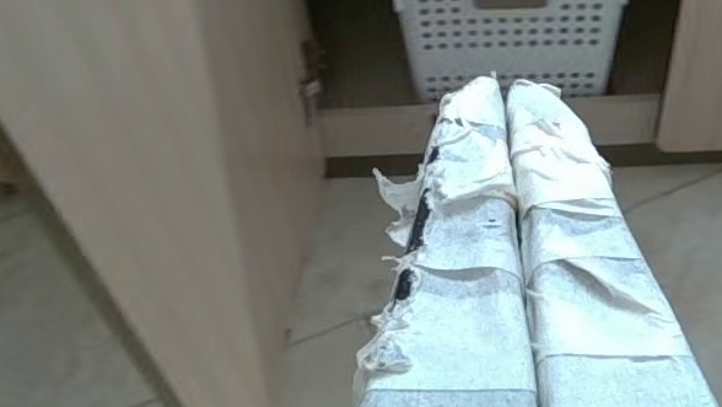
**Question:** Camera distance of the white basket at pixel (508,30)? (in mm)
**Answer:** 831 mm.

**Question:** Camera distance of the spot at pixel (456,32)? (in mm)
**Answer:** 842 mm.

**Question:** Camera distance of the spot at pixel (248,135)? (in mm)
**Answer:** 689 mm.

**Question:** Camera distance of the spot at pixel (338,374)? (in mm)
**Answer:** 834 mm.

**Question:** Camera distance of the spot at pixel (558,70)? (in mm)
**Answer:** 870 mm.

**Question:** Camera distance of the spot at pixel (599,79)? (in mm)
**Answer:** 873 mm.

